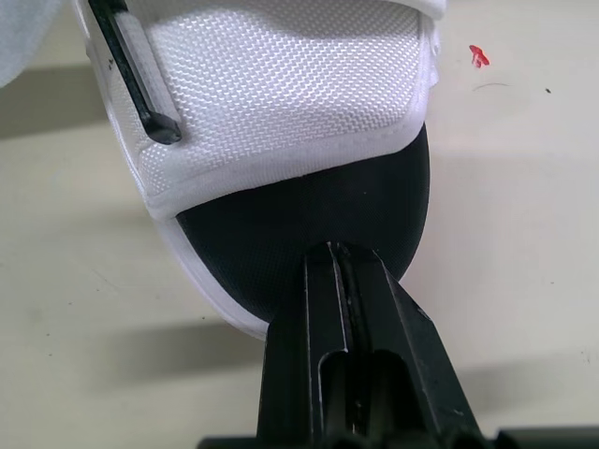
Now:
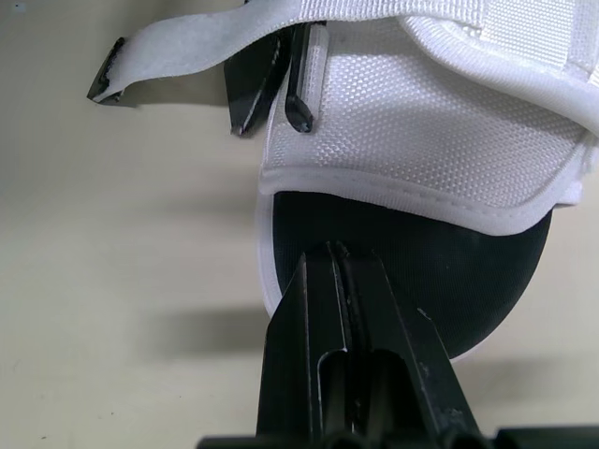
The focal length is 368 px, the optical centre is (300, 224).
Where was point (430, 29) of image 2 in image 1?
out of view
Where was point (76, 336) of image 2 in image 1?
out of view
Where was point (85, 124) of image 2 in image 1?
out of view
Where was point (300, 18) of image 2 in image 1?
out of view
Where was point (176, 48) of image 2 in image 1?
out of view
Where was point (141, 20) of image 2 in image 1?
out of view
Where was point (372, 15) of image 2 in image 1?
out of view
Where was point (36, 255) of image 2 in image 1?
out of view
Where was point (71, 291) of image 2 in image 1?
out of view
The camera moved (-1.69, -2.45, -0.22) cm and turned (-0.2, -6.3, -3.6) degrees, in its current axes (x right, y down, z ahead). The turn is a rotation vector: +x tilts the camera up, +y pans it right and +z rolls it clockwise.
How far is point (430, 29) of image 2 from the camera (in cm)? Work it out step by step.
Match in image 1: out of view, so can't triangulate
Estimated depth ~ 8.3 cm
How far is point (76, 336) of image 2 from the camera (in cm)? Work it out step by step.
Match in image 1: out of view, so can't triangulate
Estimated depth ~ 10.5 cm
